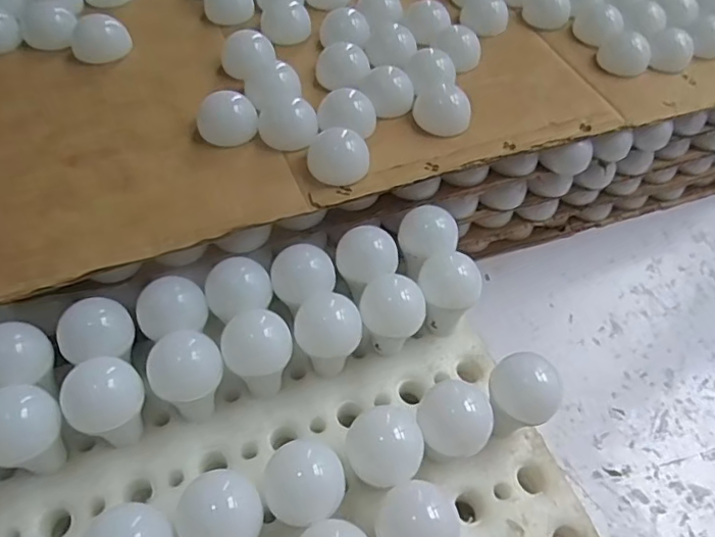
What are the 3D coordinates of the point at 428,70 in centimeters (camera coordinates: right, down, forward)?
(8.7, -24.2, 70.1)

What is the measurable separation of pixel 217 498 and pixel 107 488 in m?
0.14

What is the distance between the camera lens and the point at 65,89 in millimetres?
668

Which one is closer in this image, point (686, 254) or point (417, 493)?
point (417, 493)

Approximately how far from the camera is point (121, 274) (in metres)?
0.58

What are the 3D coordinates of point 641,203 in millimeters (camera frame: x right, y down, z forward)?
(431, -98, 869)

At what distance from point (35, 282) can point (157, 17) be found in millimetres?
434

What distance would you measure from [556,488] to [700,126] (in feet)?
1.75

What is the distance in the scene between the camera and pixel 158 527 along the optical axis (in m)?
0.43

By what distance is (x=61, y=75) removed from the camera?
68.1 centimetres

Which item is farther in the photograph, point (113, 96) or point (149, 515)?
point (113, 96)

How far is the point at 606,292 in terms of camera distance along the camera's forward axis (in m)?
0.79

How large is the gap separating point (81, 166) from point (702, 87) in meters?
0.77

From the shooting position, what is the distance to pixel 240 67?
691 mm

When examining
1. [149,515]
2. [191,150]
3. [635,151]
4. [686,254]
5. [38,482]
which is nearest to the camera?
[149,515]

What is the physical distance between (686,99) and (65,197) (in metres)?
0.75

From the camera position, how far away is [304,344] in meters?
0.55

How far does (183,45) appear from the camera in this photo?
0.74 m

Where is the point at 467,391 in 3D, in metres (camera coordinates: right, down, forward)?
(0.098, 0.110, 0.511)

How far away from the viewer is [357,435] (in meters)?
0.48

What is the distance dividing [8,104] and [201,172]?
0.25 meters

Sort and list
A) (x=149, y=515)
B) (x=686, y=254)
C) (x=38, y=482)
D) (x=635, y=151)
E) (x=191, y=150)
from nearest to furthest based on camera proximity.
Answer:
(x=149, y=515)
(x=38, y=482)
(x=191, y=150)
(x=635, y=151)
(x=686, y=254)

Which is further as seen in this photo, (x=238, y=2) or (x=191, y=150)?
(x=238, y=2)
